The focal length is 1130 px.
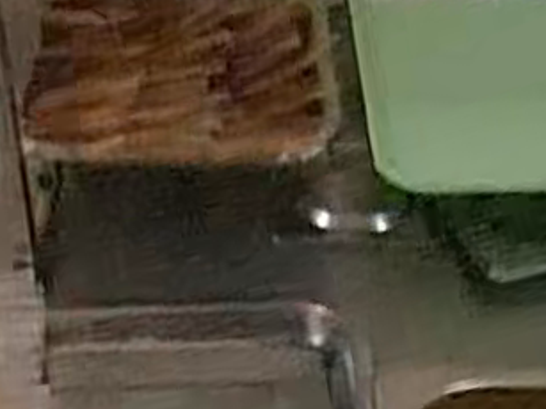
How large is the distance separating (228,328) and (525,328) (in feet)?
0.642

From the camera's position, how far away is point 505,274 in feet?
2.322

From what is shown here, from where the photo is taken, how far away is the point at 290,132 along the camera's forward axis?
0.668m

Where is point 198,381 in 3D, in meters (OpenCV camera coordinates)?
(-0.042, 0.098, 0.626)

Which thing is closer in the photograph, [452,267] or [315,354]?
[315,354]

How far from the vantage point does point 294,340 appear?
63.5 centimetres

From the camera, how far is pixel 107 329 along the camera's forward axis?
2.118 feet

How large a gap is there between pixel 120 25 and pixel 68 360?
0.235 m

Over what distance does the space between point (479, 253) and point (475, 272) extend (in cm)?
1.3

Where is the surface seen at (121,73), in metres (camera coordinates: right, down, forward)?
(-0.097, -0.084, 0.720)

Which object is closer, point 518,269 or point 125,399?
point 125,399

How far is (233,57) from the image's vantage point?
28.46 inches

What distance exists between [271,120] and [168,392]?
0.565ft

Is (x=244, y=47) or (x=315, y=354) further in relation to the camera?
(x=244, y=47)

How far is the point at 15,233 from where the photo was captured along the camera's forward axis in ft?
2.169

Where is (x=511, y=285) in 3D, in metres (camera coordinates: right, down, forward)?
(0.148, 0.050, 0.711)

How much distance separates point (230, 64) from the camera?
0.720 m

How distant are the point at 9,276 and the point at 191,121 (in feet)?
0.464

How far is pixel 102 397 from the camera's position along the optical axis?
2.056 ft

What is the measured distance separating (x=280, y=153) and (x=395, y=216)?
125 millimetres

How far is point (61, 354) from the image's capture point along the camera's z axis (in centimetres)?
63.7
